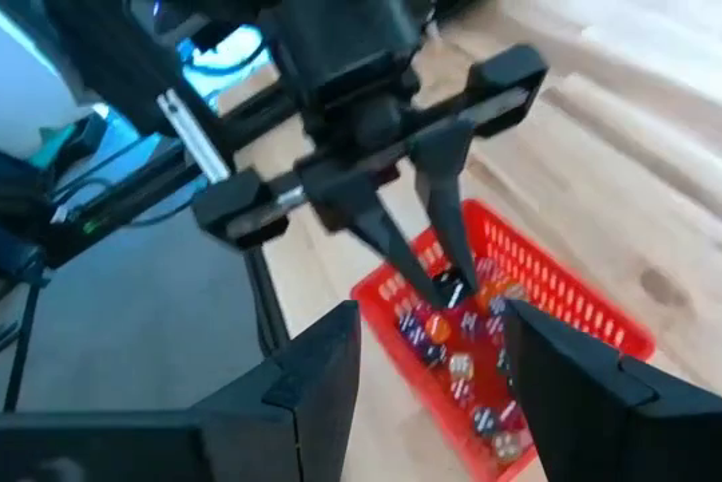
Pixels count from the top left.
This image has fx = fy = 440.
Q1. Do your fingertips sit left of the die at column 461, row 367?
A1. Yes

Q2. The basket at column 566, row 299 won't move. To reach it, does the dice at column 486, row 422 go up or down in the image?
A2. Up

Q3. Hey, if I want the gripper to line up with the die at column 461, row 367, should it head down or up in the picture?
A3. Down

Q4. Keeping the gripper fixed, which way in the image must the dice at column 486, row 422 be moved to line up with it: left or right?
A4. Left

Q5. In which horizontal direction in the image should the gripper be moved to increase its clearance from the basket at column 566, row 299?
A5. Left

